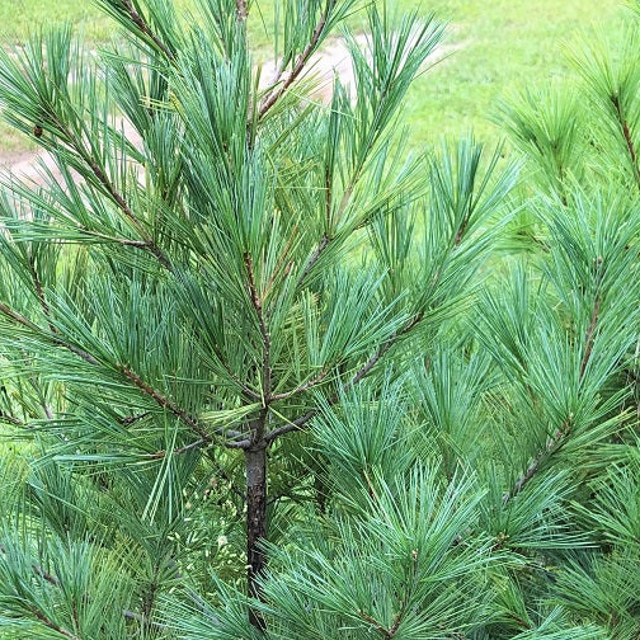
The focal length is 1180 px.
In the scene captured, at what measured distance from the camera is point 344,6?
1464 mm

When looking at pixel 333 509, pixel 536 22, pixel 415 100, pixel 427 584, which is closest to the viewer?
pixel 427 584

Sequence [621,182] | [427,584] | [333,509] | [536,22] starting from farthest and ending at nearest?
1. [536,22]
2. [621,182]
3. [333,509]
4. [427,584]

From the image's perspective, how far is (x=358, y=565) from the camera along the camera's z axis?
4.39 ft

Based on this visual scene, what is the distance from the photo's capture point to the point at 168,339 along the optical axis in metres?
1.44

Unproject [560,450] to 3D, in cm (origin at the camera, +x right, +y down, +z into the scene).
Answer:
(31, 17, 154)

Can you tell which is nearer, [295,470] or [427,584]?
[427,584]

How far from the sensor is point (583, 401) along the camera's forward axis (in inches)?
58.9

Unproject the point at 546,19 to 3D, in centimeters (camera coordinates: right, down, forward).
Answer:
(206, -273, 1069)

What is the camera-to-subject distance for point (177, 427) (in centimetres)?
144

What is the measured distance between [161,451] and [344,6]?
59 centimetres

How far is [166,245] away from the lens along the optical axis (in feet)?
4.85

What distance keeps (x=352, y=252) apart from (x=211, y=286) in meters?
0.23

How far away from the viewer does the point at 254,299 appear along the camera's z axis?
136cm

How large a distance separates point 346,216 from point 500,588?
54 centimetres

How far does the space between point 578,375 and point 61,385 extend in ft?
2.34

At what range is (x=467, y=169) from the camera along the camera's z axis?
1462 millimetres

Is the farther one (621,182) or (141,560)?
(621,182)

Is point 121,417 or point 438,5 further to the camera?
point 438,5

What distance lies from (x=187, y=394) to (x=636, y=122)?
3.05 ft

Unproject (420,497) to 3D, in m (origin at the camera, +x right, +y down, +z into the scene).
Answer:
(0.11, 0.20, 1.32)

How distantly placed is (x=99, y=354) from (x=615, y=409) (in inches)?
37.8

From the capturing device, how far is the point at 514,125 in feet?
7.01
